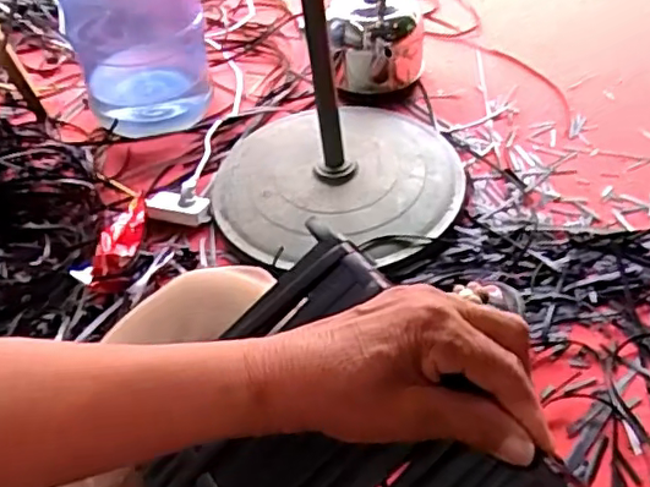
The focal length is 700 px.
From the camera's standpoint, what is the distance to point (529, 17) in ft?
5.35

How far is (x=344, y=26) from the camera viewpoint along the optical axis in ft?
4.59

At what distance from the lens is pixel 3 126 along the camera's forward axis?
139.7 cm

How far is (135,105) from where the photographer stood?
1442mm

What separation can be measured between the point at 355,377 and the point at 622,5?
1660 millimetres

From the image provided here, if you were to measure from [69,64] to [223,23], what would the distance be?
1.295ft

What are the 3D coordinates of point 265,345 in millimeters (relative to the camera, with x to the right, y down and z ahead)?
(-29, 50, 340)

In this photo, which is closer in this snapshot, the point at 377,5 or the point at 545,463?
the point at 545,463

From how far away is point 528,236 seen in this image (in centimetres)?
114.0

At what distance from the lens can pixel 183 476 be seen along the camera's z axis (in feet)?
1.35

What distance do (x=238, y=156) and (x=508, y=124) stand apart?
0.54 metres

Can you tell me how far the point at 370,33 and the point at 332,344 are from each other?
3.793 feet

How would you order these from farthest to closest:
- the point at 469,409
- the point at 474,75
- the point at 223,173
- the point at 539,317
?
the point at 474,75, the point at 223,173, the point at 539,317, the point at 469,409

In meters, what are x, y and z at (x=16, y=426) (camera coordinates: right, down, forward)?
(-0.137, 0.081, 0.312)

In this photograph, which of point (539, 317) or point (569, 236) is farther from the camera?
point (569, 236)

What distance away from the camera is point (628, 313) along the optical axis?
40.36 inches

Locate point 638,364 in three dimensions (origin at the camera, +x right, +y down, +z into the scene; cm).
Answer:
(43.6, 16.8, 97.1)

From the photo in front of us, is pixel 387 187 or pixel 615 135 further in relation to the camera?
pixel 615 135

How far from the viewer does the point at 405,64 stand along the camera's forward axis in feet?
4.96

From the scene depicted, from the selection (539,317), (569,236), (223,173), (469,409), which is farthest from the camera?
(223,173)

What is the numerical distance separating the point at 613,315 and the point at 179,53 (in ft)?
3.06

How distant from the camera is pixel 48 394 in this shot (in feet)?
1.04

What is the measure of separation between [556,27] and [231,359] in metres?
1.50
